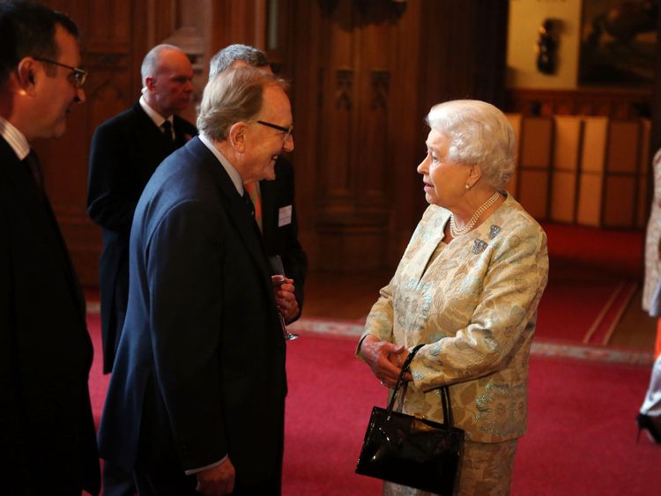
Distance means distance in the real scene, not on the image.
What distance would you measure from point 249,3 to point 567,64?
942cm

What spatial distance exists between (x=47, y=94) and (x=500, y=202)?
128 centimetres

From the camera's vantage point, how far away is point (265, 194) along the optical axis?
10.8 feet

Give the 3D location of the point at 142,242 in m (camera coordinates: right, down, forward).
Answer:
(-0.47, -0.01, 2.25)

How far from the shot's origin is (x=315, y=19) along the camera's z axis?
8484mm

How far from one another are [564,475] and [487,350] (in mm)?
1967

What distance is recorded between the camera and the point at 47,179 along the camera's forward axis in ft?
24.9

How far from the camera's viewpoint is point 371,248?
8875 mm

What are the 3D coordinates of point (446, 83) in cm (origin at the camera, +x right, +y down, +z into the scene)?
(123, -174, 951)

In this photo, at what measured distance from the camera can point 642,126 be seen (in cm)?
1198

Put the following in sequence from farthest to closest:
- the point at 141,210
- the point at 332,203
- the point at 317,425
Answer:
the point at 332,203 > the point at 317,425 > the point at 141,210

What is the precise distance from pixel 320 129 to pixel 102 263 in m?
5.09

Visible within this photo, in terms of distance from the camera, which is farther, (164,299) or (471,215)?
(471,215)

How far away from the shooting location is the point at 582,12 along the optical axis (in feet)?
48.8

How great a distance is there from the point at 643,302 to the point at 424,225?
13.0 feet

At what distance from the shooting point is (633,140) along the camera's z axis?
11992mm

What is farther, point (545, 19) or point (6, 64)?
point (545, 19)

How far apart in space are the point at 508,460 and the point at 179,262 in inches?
45.6

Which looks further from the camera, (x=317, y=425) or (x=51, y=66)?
(x=317, y=425)

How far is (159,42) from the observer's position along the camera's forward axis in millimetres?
7223

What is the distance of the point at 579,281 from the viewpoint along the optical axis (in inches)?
346

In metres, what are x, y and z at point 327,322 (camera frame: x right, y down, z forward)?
(-0.02, 0.56, 6.73)

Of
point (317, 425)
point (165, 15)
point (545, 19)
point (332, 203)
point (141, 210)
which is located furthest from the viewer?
point (545, 19)
